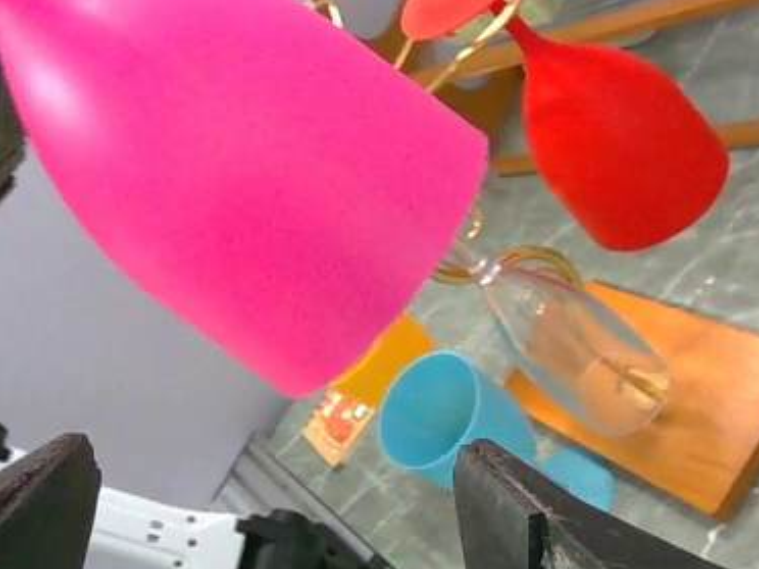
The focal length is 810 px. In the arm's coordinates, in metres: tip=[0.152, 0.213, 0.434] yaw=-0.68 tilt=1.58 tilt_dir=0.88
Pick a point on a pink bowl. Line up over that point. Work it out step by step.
Pink bowl: at (251, 174)
Where the gripper would land: below the image
Gap right in the image ~ 0.012 m
Gap up in the image ~ 0.048 m
Image right, in the arm's axes = (cos(yaw), sin(yaw)) = (cos(-0.68), sin(-0.68)) = (0.778, -0.629)
Image up, in the arm's axes = (-sin(yaw), cos(yaw)) = (0.629, 0.778)
Move = gap right * image right + gap up * image up = 0.012 * (0.778, -0.629) + 0.048 * (0.629, 0.778) = (0.040, 0.030) m
Goal = tip + move = (0.152, 0.213) + (0.040, 0.030) = (0.192, 0.243) m
Length of the move = sqrt(0.040**2 + 0.030**2) = 0.050 m
Lined up before the move (within 0.02 m)? 0.050 >= 0.02, so no
